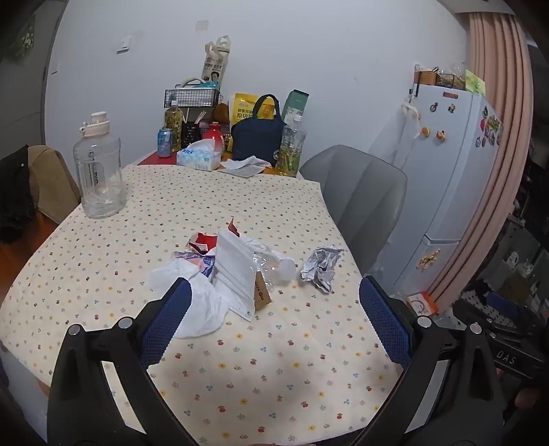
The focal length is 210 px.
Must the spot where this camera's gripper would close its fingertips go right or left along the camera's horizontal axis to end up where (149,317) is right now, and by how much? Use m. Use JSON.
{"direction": "left", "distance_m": 0.051}

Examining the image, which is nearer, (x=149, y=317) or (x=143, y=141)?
(x=149, y=317)

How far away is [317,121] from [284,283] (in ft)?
3.361

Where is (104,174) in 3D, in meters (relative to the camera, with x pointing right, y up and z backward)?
(-0.360, 0.097, -0.333)

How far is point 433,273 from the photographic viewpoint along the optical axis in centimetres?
112.8

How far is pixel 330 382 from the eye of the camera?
0.636 feet

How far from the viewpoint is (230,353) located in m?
0.212

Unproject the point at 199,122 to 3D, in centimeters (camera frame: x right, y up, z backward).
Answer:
(-35.3, 45.8, -88.0)

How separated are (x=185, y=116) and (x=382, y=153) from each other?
1167 millimetres

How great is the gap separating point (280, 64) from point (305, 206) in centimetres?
84.1

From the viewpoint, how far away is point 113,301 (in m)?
0.218

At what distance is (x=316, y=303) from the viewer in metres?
0.305

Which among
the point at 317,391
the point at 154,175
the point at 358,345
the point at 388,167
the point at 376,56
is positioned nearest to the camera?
the point at 317,391

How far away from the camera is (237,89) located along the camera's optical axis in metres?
0.947

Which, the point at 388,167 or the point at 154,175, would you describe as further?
the point at 388,167

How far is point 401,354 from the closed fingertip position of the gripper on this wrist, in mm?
90

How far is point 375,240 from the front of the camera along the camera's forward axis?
66.7 centimetres

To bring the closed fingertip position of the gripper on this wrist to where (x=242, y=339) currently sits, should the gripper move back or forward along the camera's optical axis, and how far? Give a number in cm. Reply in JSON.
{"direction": "forward", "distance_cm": 10.2}

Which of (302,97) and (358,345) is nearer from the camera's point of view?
(358,345)

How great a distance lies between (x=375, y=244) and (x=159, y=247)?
2.110 ft

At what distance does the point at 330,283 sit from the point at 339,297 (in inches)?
1.16

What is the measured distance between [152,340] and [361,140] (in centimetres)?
136.0

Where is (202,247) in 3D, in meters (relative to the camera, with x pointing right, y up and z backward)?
(-0.129, -0.049, -0.360)

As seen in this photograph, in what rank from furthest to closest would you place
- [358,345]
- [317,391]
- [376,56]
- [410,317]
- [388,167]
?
[376,56] → [388,167] → [358,345] → [317,391] → [410,317]

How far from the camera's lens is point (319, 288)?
33.4 centimetres

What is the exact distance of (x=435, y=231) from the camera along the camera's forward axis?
2.897ft

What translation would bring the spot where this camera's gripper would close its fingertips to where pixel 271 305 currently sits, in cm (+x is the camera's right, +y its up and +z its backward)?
(-0.3, -9.0, -15.8)
